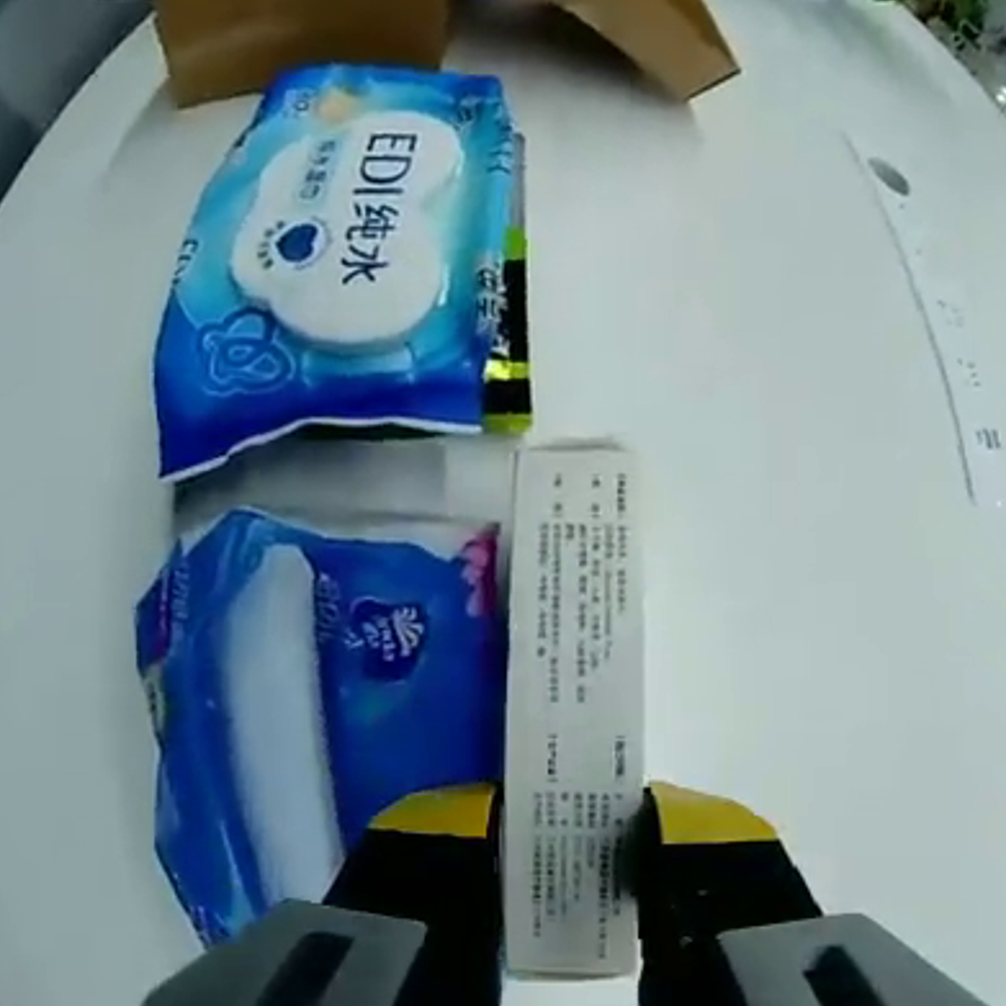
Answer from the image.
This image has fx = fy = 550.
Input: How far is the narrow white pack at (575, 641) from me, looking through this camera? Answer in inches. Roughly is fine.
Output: 4 in from the camera.
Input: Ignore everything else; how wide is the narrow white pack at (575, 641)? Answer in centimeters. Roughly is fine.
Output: That'd be about 3 cm.
